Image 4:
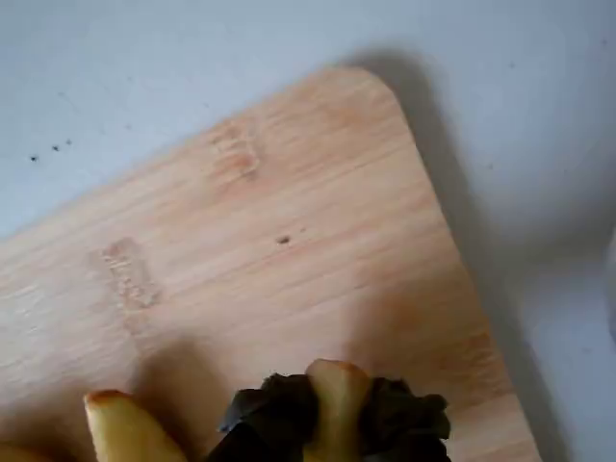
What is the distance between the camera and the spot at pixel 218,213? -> Approx. 10.0 centimetres
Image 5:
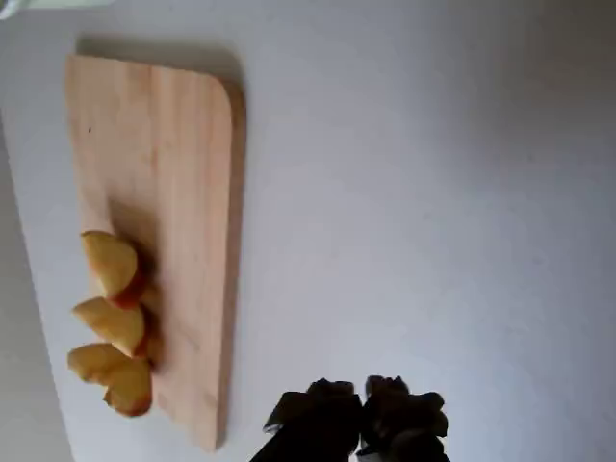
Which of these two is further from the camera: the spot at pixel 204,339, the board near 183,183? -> The spot at pixel 204,339
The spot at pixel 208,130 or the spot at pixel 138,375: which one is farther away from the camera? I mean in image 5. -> The spot at pixel 138,375
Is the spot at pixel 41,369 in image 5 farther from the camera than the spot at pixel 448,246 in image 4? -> Yes
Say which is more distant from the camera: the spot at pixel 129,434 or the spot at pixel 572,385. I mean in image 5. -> The spot at pixel 129,434
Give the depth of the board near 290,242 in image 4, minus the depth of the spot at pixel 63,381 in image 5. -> -31.7 centimetres
